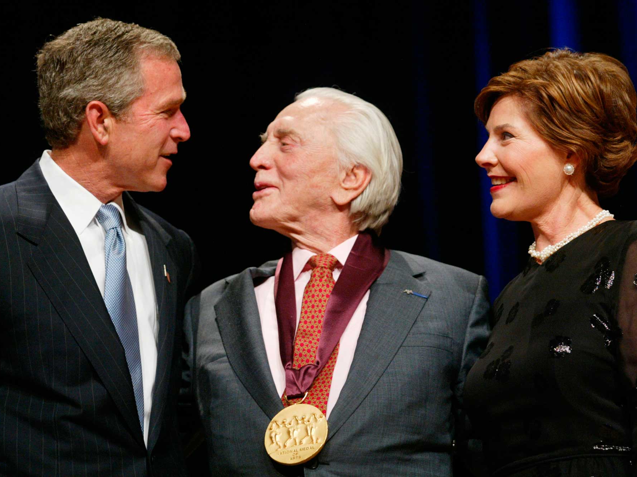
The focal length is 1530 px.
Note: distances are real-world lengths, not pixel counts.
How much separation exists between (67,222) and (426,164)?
2.59 m

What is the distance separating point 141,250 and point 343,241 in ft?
2.60

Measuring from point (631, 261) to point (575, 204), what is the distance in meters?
0.74

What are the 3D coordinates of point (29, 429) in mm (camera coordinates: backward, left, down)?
(-4142, 781, 517)

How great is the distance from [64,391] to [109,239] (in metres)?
0.68

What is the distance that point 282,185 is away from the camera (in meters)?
5.44

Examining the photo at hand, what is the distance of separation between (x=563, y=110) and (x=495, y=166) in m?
0.39

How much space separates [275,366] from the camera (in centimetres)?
487

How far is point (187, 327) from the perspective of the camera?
17.4ft

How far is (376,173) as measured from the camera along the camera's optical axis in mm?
5530

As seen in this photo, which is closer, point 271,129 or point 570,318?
point 570,318

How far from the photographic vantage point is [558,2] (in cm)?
596

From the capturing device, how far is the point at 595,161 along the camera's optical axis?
440 centimetres

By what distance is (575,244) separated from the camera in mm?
4319

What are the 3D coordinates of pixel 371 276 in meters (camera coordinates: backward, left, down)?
(-5.09, -0.18, 0.13)

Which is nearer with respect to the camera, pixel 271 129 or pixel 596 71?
pixel 596 71

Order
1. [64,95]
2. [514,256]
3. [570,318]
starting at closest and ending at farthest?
[570,318] → [64,95] → [514,256]

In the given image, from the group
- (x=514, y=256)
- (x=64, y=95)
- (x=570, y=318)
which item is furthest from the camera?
(x=514, y=256)

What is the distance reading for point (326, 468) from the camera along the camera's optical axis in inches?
172

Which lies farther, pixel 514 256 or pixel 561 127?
pixel 514 256

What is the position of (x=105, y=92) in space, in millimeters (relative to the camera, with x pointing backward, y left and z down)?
(-4939, 687, -472)

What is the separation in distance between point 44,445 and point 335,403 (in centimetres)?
91

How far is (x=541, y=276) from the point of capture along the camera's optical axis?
4.41 metres
